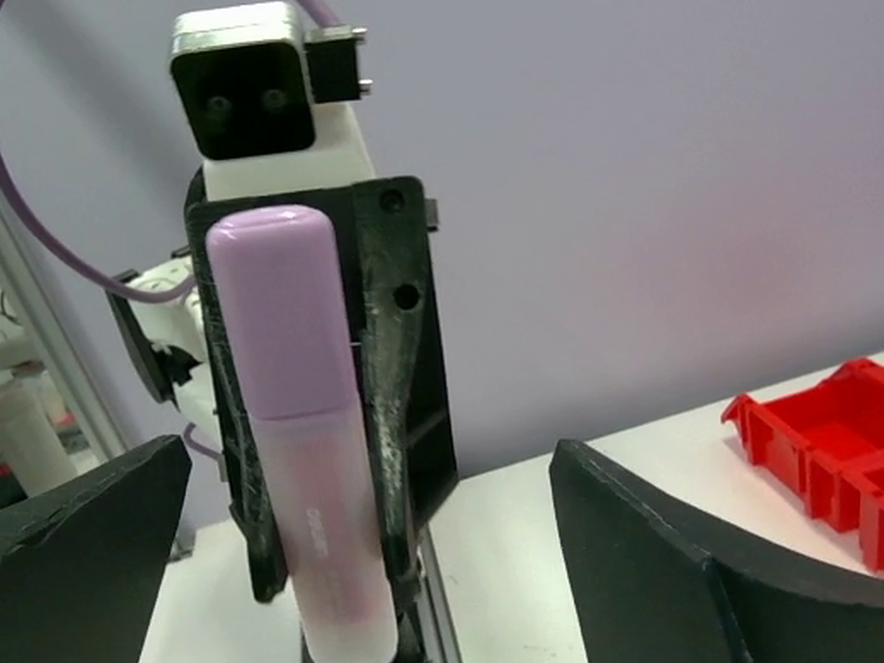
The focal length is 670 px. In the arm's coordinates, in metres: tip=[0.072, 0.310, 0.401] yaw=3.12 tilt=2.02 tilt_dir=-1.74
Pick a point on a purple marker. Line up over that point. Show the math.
Purple marker: at (271, 254)
Spot straight below the gripper: (378, 490)
Gap right in the image: about -0.002 m
Gap up in the image: about -0.010 m (measured parallel to the ground, though from here the point appears above the landing spot)
Image right, in the arm's axes = (cos(yaw), sin(yaw)) = (cos(3.12), sin(3.12)) = (-1.000, 0.022)
Image up, in the arm's axes = (-sin(yaw), cos(yaw)) = (-0.022, -1.000)
Move = gap right * image right + gap up * image up = -0.002 * (-1.000, 0.022) + (-0.010) * (-0.022, -1.000) = (0.002, 0.010) m
New position = tip + move = (0.072, 0.310) + (0.002, 0.010) = (0.074, 0.320) m
Length of the move = sqrt(0.002^2 + 0.010^2) = 0.010 m
Lined up to begin with (within 0.02 m)? 0.010 < 0.02, so yes
